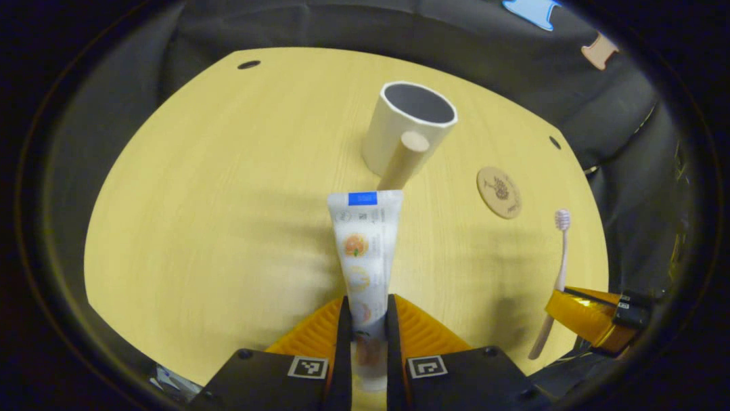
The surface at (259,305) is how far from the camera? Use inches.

approximately 6.7 in

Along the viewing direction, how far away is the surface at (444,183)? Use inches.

approximately 11.2 in

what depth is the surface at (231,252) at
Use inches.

approximately 7.5 in

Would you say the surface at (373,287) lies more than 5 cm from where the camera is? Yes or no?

yes

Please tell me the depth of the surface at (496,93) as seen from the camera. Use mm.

approximately 531 mm

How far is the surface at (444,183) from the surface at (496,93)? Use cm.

approximately 56.7 cm

